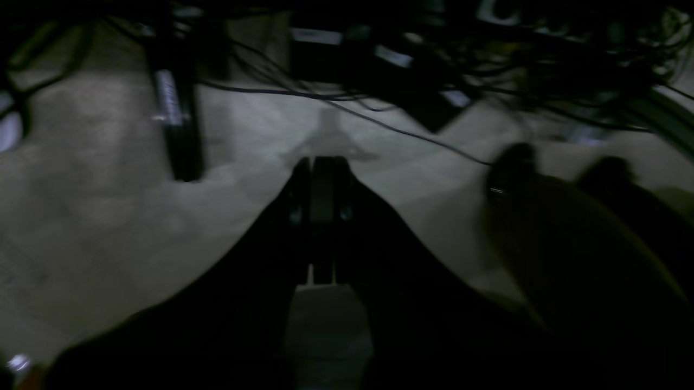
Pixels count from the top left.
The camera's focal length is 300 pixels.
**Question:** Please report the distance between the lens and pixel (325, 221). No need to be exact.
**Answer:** 3 in from the camera.

